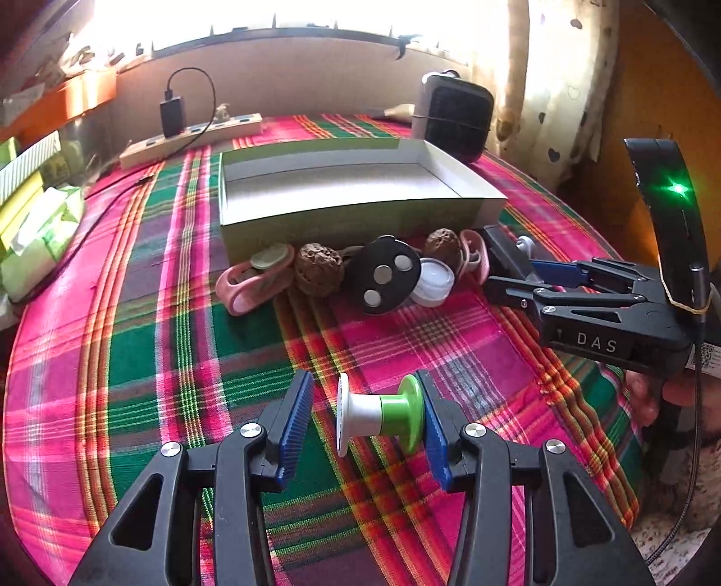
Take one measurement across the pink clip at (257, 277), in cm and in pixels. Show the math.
Real span ≈ 2.5 cm
Opposite edges: (249, 260), (269, 299)
Apparent span = √((269 - 249)² + (299 - 260)²) = 44 px
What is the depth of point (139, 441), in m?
0.091
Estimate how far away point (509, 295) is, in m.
0.153
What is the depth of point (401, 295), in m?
0.151
